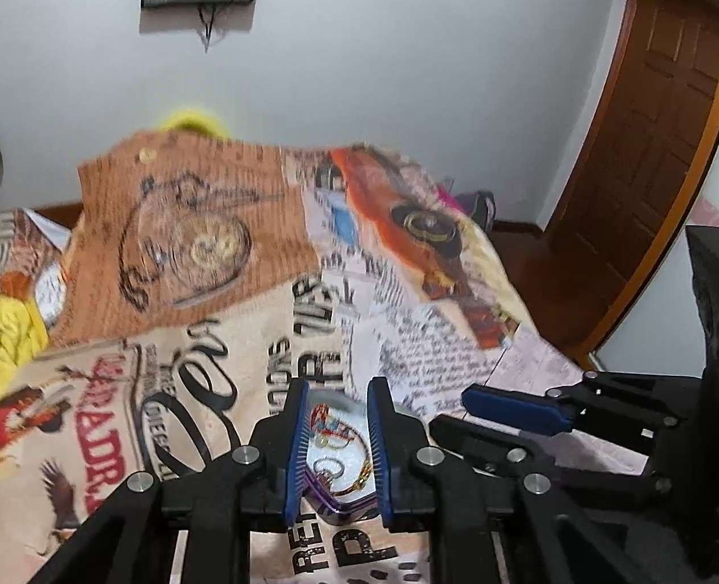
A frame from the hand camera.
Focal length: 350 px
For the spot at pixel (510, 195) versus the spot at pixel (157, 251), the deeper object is the spot at pixel (510, 195).
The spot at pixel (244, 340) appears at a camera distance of 0.329 m.
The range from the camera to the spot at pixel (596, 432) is 0.127 m.
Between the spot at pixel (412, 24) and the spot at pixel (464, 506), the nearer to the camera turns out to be the spot at pixel (464, 506).
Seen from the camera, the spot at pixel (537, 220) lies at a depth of 2.146 m.
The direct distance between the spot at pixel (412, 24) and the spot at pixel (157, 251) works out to 1.325 m.
